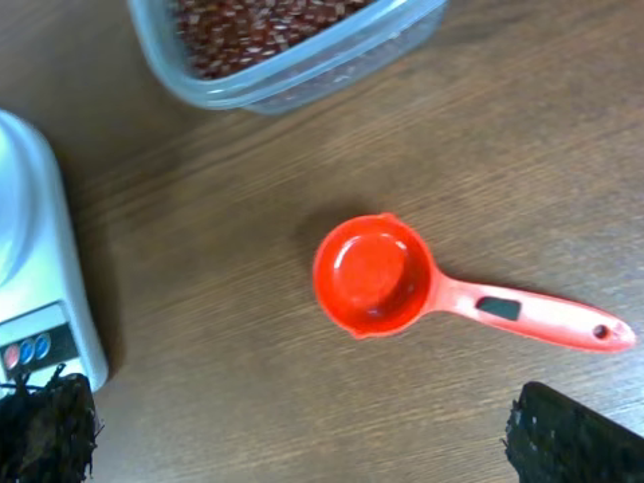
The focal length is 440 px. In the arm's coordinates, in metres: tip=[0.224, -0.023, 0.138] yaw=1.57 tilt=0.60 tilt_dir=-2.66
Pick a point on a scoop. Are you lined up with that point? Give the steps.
Scoop: pixel (383, 283)
Where the gripper would land if it went straight down: (385, 335)
Gap right in the picture ≈ -0.003 m
Gap up in the picture ≈ 0.025 m
Picture right, in the arm's axes = (cos(yaw), sin(yaw)) = (cos(1.57), sin(1.57)) = (0.001, 1.000)
Picture up, in the arm's axes = (-sin(yaw), cos(yaw)) = (-1.000, 0.001)
Move = gap right * picture right + gap up * picture up = -0.003 * (0.001, 1.000) + 0.025 * (-1.000, 0.001) = (-0.025, -0.003) m
New position = tip + move = (0.224, -0.023) + (-0.025, -0.003) = (0.199, -0.026) m
Length of the move = sqrt((-0.025)^2 + (-0.003)^2) = 0.025 m
Lined up (within 0.02 m)? 0.025 >= 0.02, so no
